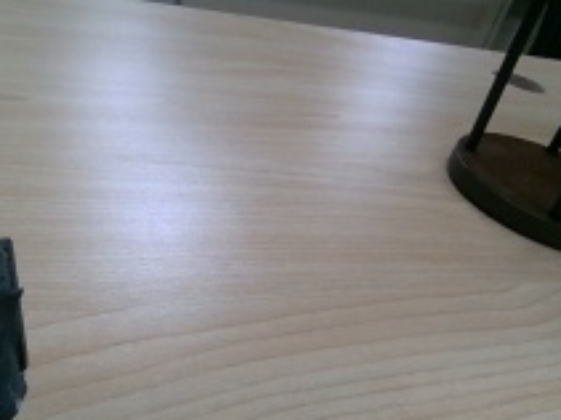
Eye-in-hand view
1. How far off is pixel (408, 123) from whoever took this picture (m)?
About 0.378 meters from the camera.
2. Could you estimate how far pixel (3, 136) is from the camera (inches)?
About 9.4 inches.
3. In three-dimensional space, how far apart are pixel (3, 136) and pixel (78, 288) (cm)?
It comes to 9.9 centimeters.
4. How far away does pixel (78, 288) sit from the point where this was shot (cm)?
Looks like 17.6 centimeters.
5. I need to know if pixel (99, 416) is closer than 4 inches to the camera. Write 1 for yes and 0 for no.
0
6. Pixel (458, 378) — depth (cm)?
18.8 centimeters.
